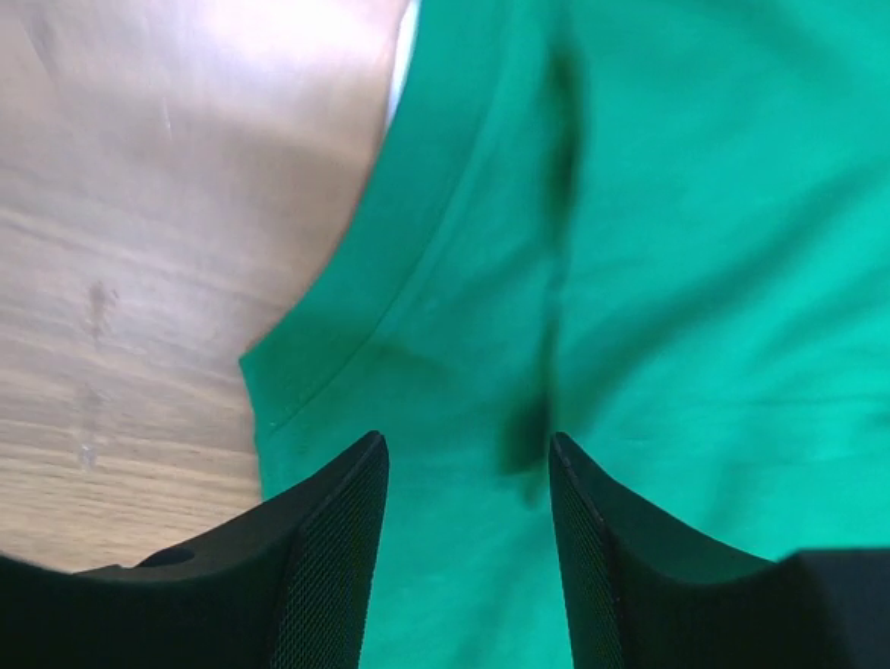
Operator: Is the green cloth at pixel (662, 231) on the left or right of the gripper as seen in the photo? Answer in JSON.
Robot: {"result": "right"}
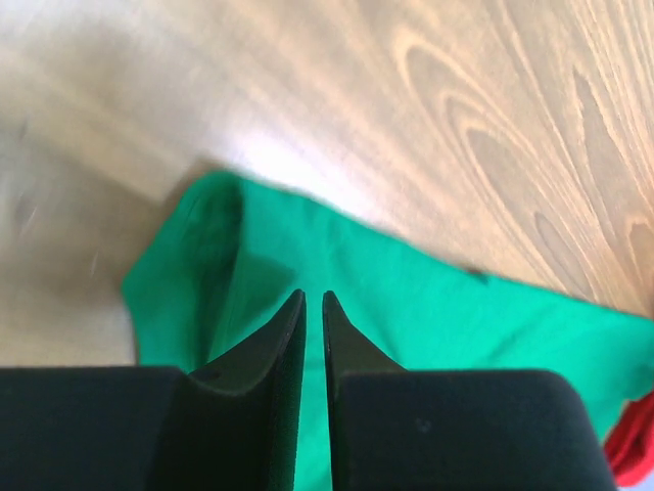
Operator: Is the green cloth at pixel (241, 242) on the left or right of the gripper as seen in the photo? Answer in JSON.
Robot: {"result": "left"}
